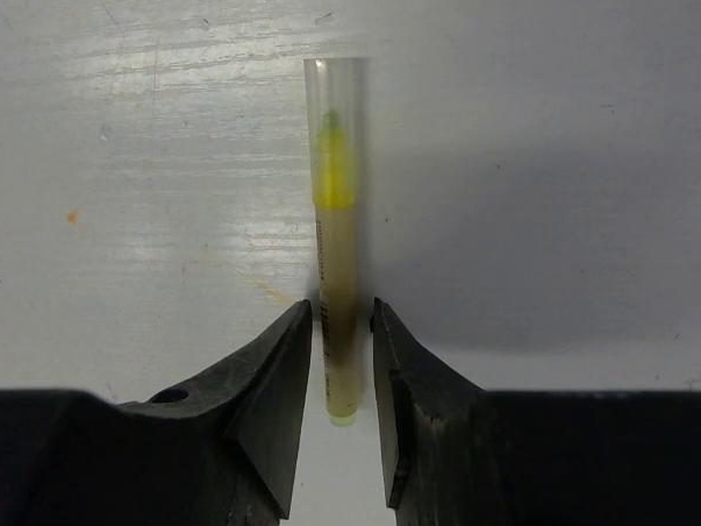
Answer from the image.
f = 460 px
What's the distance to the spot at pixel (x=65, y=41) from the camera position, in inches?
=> 5.0 in or so.
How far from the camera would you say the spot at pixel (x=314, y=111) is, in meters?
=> Somewhere near 0.125 m.
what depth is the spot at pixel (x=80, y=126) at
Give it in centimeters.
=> It's about 13.6 cm away.
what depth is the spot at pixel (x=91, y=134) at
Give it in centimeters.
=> 13.7 cm from the camera.
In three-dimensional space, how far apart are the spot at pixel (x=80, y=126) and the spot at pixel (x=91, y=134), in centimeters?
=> Somewhere around 0.4 cm.
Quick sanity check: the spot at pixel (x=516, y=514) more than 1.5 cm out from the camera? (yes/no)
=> Yes
